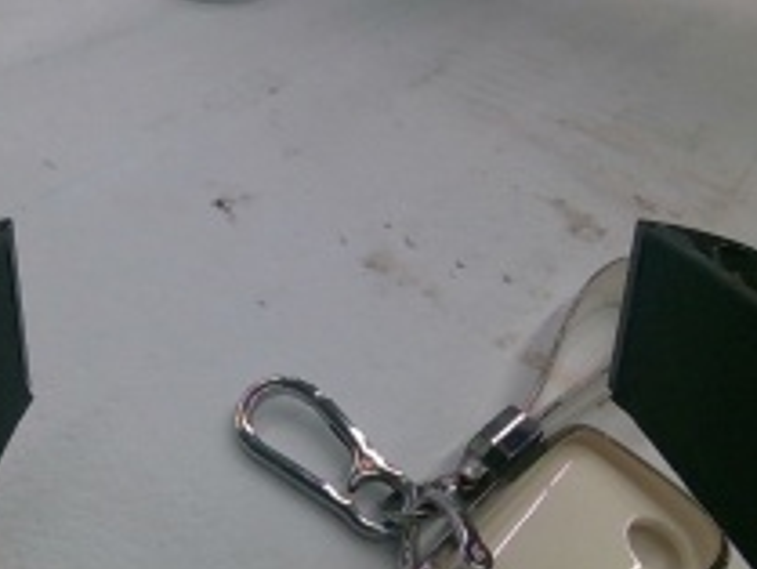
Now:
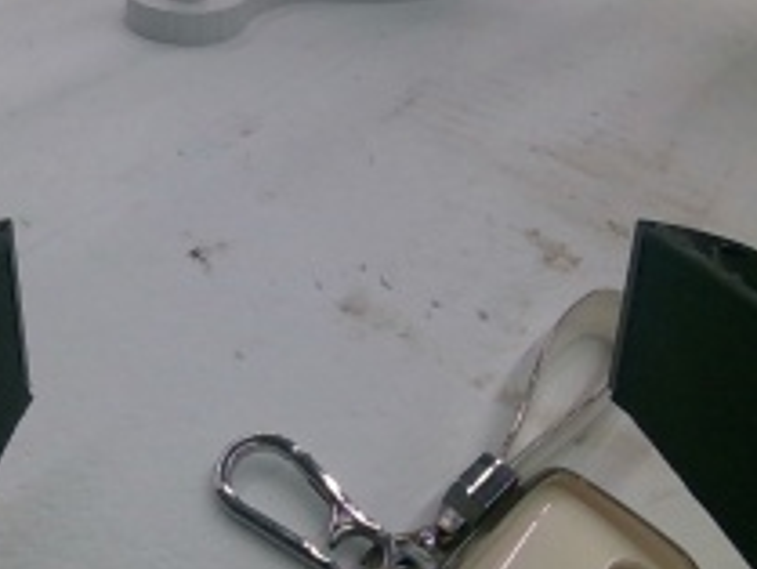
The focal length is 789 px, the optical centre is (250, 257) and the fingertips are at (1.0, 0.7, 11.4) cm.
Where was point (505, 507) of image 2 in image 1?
[528, 460]
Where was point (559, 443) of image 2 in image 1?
[581, 405]
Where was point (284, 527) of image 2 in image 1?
[304, 469]
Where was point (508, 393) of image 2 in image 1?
[531, 353]
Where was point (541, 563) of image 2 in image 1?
[562, 515]
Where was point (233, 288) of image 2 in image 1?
[257, 238]
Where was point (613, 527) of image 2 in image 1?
[636, 485]
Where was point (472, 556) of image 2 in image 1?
[494, 505]
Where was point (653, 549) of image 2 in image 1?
[676, 508]
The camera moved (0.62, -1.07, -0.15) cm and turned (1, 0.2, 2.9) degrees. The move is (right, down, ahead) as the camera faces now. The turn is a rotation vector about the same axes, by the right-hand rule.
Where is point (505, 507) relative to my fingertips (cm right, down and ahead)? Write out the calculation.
In image 1: (528, 460)
Lens distortion: small
Corrected for the turn = (528, 460) rotated by (-1, -0.2, -2.9) degrees = (536, 460)
Shift in y = 460 - 507 = -47 px
Pixels from centre = 460 - 257 = 203 px
Depth = (focal length * move down - pixels from centre * move ahead) / shift = (789 * (-1.07) - 203 * (-0.15)) / (-47) = (-844.23 - (-30.45)) / (-47) = -813.78 / (-47) = 17.3 cm
Right of the camera = (x - centre x) * depth / focal length = (505 - 250) * 17.3 / 789 = 5.6 cm
Down from the camera = (y - centre y) * depth / focal length = (507 - 257) * 17.3 / 789 = 5.5 cm
Offset = (right, down, depth) - fingertips = (5.6, 5.5, 17.3) - (1.0, 0.7, 11.4) = (4.6, 4.8, 5.9) cm
Between the fingers? no
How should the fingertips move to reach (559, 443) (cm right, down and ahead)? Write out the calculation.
In image 1: (581, 405)
Lens distortion: small
Corrected for the turn = (581, 405) rotated by (-1, -0.2, -2.9) degrees = (586, 402)
Shift in y = 402 - 443 = -41 px
Pixels from centre = 402 - 257 = 145 px
Depth = (focal length * move down - pixels from centre * move ahead) / shift = (789 * (-1.07) - 145 * (-0.15)) / (-41) = (-844.23 - (-21.75)) / (-41) = -822.48 / (-41) = 20.1 cm
Right of the camera = (x - centre x) * depth / focal length = (559 - 250) * 20.1 / 789 = 7.9 cm
Down from the camera = (y - centre y) * depth / focal length = (443 - 257) * 20.1 / 789 = 4.7 cm
Offset = (right, down, depth) - fingertips = (7.9, 4.7, 20.1) - (1.0, 0.7, 11.4) = (6.9, 4.0, 8.7) cm
Between the fingers? no
